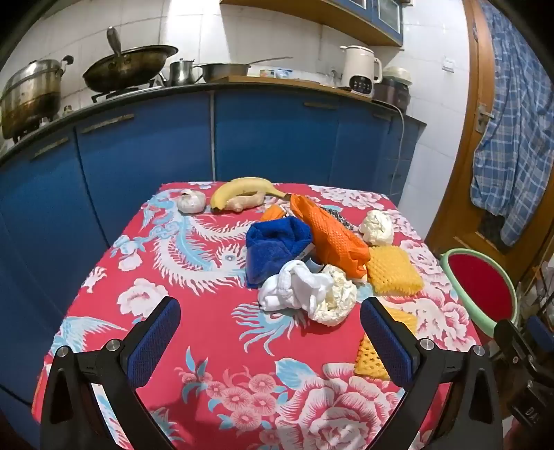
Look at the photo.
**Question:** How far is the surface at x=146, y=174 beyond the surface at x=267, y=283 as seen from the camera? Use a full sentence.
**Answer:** The additional distance from the camera to the surface at x=146, y=174, beyond the surface at x=267, y=283, is 10.9in.

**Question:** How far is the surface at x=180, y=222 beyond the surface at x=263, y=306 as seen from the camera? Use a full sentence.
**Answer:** The additional distance from the camera to the surface at x=180, y=222, beyond the surface at x=263, y=306, is 5.1in.

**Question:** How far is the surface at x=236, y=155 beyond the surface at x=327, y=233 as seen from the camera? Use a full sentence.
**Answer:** The additional distance from the camera to the surface at x=236, y=155, beyond the surface at x=327, y=233, is 15.1in.

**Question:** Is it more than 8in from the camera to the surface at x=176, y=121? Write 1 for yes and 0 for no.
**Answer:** 1

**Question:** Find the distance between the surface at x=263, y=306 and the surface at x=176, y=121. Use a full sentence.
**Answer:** Taking depth into account, the surface at x=263, y=306 and the surface at x=176, y=121 are 19.9in apart.

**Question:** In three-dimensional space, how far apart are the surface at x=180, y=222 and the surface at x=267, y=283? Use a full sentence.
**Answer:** In the real scene, the surface at x=180, y=222 and the surface at x=267, y=283 are separated by 8.5in, point to point.

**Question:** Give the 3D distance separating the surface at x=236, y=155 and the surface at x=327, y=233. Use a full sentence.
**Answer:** The surface at x=236, y=155 and the surface at x=327, y=233 sit about 18.9in from each other.

